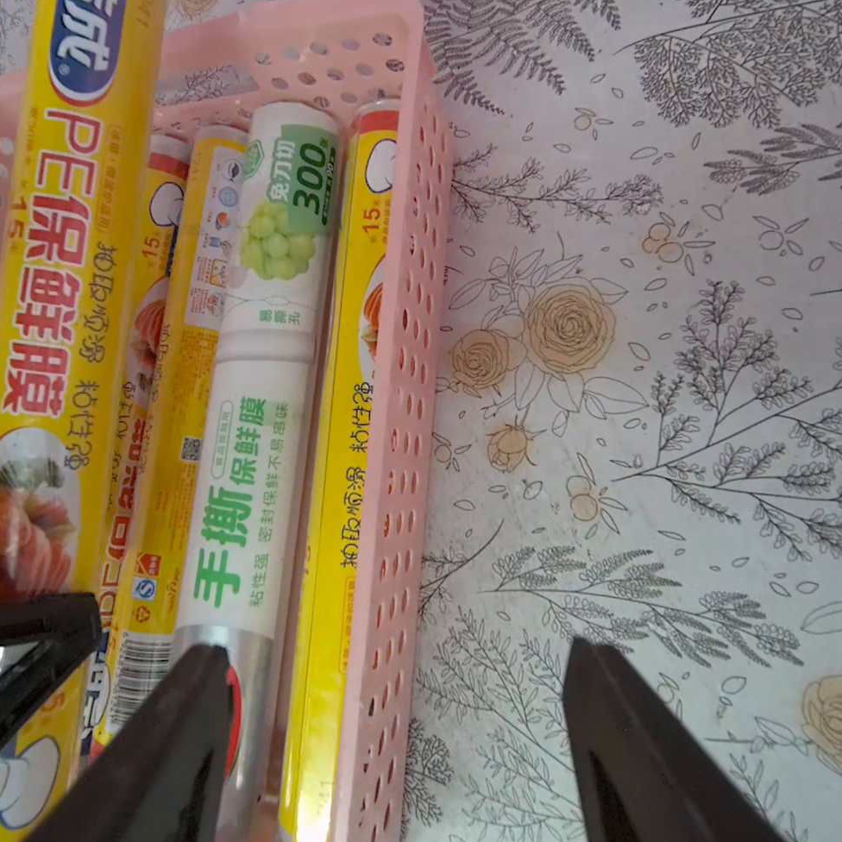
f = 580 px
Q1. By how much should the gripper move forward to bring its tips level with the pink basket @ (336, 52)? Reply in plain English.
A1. I'd say 21.7 centimeters.

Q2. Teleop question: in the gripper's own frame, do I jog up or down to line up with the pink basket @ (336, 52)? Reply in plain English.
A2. You'd move up.

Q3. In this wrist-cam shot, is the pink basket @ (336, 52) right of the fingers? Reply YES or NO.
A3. NO

